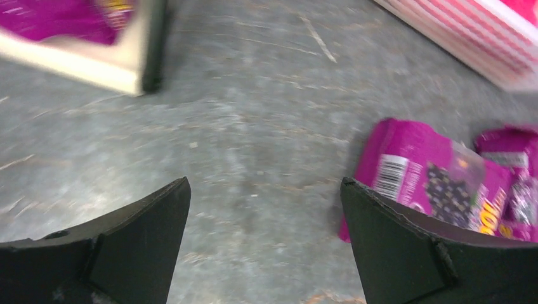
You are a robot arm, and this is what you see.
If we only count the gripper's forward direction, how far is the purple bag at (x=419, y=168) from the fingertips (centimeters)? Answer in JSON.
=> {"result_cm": 6.4}
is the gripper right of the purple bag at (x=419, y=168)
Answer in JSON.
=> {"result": false}
